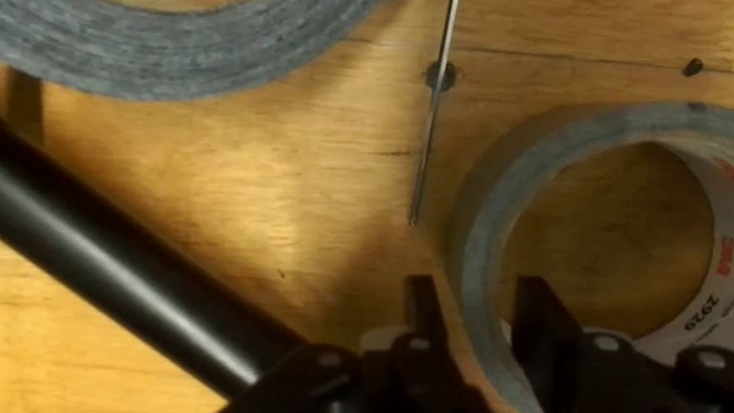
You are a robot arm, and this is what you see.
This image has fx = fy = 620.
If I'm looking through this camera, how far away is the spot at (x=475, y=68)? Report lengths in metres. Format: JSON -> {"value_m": 0.197}
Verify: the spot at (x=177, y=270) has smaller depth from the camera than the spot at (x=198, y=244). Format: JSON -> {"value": true}
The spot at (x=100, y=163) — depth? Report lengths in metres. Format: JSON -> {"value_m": 0.207}
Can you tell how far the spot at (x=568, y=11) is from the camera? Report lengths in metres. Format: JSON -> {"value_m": 0.193}
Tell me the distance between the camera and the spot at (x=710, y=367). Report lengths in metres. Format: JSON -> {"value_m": 0.117}
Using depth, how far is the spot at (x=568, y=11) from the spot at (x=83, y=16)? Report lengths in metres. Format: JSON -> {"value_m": 0.137}
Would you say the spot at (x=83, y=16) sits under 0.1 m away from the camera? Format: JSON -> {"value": false}
